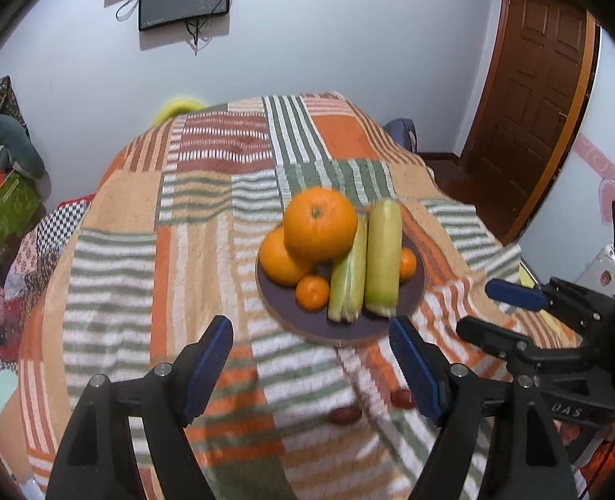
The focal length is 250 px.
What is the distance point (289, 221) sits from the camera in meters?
0.214

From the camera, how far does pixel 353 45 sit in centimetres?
99.0

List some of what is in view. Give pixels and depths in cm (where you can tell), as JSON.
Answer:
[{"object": "wooden door", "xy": [532, 92]}, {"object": "dark round plate", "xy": [295, 316], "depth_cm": 23.7}, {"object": "big orange", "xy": [320, 223], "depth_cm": 20.6}, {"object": "patchwork cloth", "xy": [214, 243], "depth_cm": 29.7}]

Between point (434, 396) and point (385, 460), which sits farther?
point (385, 460)

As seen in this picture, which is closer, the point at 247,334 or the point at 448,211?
the point at 247,334

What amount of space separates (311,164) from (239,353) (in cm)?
33.8

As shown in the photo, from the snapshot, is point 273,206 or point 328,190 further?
point 273,206

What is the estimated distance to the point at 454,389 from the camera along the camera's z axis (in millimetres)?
61

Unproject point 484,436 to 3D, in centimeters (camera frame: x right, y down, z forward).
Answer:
(16.8, 17.7, 14.2)

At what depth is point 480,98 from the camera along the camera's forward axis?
137.9 centimetres

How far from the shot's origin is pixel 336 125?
1.689ft

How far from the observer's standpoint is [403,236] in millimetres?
303

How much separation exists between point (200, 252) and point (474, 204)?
192.7 cm

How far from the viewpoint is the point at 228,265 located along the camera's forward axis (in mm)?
278

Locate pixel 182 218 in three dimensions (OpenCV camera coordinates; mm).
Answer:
(-180, -46, 329)

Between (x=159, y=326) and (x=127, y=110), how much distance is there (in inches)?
46.20

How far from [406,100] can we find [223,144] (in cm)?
148.0

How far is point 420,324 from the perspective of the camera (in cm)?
23.2
